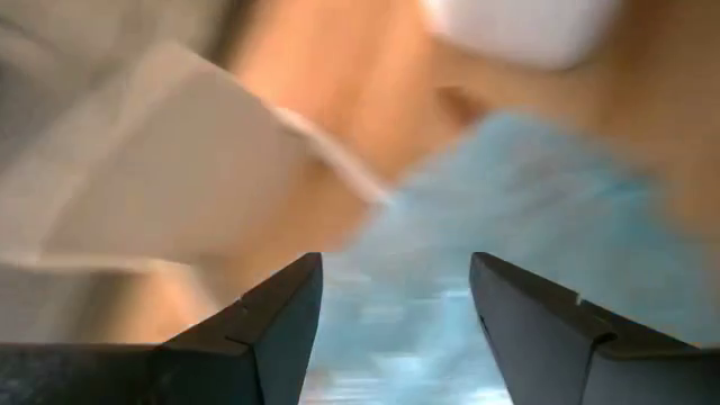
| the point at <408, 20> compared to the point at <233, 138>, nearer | the point at <233, 138> |
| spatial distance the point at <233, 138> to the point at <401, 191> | 0.139 m |
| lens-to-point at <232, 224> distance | 0.325 m |
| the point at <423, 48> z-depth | 0.335 m |
